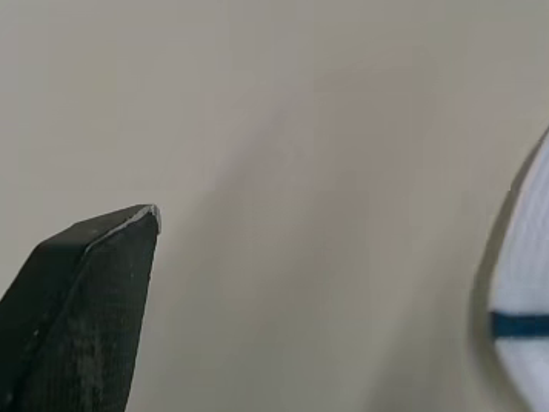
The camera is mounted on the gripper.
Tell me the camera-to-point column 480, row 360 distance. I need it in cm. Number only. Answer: 16.5
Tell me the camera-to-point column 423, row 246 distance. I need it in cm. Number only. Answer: 18.2
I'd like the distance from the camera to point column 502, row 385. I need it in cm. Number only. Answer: 16.2
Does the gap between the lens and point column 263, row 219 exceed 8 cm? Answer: yep
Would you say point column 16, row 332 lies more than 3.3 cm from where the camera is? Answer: yep
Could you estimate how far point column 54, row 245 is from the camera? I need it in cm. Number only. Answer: 7.7
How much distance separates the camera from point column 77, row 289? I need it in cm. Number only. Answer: 7.0
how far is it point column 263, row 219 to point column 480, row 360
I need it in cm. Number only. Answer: 7.4
